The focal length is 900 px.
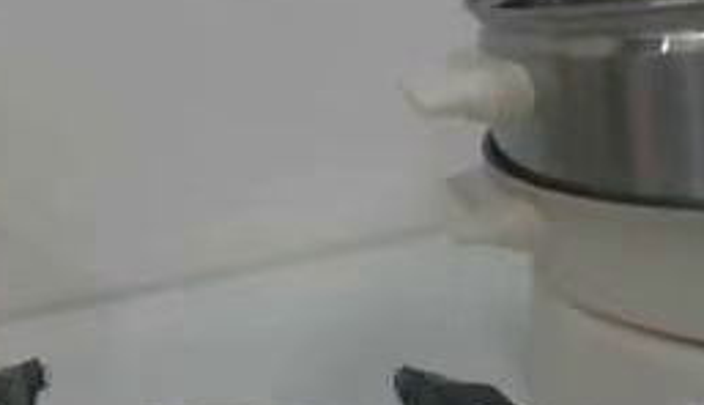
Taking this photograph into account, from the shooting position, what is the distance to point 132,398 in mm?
593

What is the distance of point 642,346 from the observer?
390 millimetres

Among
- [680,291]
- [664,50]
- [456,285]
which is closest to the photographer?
[664,50]

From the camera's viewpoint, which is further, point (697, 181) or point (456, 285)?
point (456, 285)

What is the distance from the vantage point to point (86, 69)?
71.0 centimetres

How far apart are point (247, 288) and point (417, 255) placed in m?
0.138

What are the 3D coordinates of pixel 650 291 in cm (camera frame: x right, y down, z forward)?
(11.2, 3.4, 37.5)

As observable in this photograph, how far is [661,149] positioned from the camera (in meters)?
0.347

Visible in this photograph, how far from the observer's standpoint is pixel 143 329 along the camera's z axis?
691mm

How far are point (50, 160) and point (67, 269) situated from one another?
3.85 inches

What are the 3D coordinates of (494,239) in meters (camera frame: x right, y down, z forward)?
(0.061, 0.016, 0.424)

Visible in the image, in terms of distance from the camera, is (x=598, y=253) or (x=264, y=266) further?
(x=264, y=266)

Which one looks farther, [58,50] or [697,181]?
[58,50]

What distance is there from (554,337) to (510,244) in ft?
0.177

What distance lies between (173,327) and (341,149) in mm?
199

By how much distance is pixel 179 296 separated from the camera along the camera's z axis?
738 mm

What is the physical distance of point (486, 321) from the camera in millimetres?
620

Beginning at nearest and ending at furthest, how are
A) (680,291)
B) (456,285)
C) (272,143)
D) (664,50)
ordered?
(664,50)
(680,291)
(456,285)
(272,143)

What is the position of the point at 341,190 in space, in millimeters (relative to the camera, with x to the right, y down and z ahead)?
(-12, -11, 762)

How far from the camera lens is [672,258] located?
1.186ft

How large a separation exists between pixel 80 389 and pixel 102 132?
22.0 cm

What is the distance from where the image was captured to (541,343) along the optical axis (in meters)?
0.467

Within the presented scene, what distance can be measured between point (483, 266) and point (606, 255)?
31.9 centimetres
